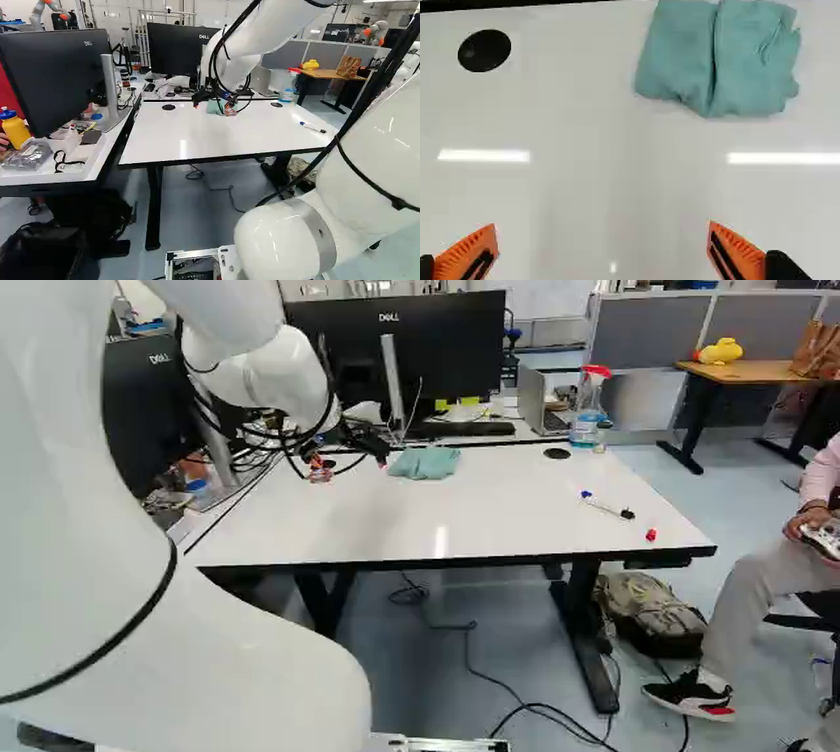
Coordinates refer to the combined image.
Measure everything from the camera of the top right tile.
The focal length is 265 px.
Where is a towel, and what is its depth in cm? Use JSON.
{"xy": [718, 57], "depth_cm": 36.7}
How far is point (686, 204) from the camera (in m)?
0.33
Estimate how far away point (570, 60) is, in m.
0.42
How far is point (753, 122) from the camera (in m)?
0.36
